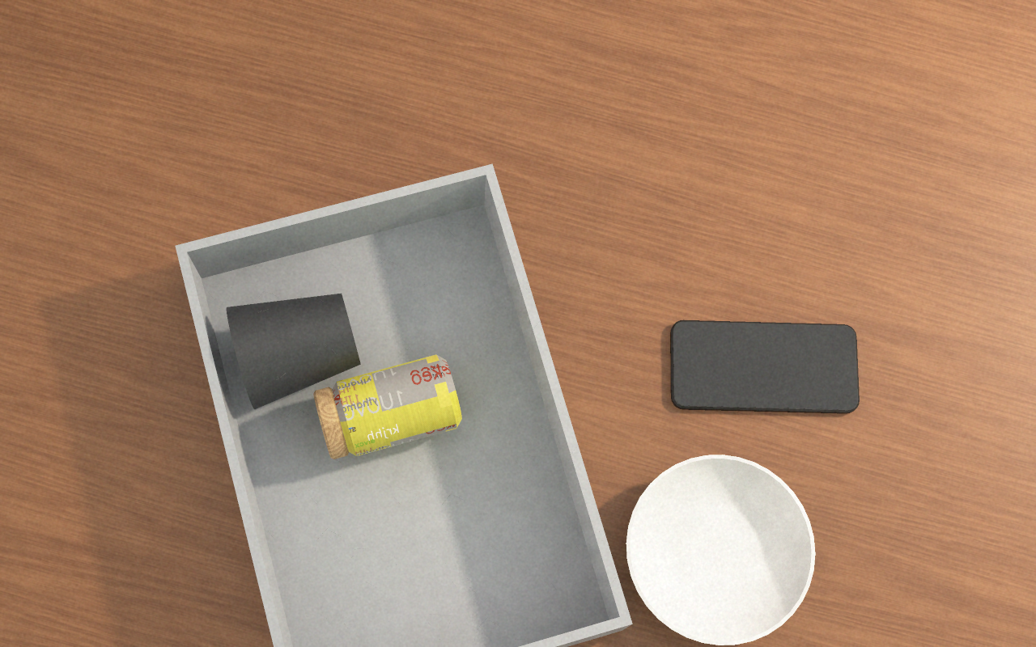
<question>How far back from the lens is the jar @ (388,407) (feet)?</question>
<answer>The jar @ (388,407) is at a depth of 3.9 ft.</answer>
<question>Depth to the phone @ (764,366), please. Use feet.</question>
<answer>The phone @ (764,366) has a depth from the camera of 4.1 ft.</answer>
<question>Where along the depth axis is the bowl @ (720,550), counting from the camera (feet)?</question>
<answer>The bowl @ (720,550) appears at a camera distance of 4.0 ft.</answer>
